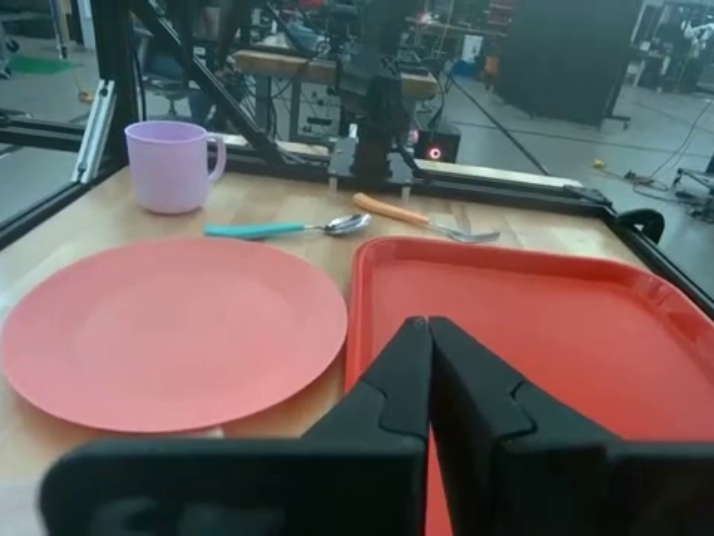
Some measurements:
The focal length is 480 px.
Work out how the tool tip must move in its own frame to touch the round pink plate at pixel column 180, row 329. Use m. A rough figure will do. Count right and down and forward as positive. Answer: -0.17, 0.13, 0.24
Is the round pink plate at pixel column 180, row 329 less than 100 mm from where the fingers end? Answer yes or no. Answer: No.
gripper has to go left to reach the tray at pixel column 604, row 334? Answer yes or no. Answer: No.
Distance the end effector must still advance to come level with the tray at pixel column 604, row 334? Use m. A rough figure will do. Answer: 0.31
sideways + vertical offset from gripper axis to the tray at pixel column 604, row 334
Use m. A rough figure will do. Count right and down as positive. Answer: 0.20, 0.17
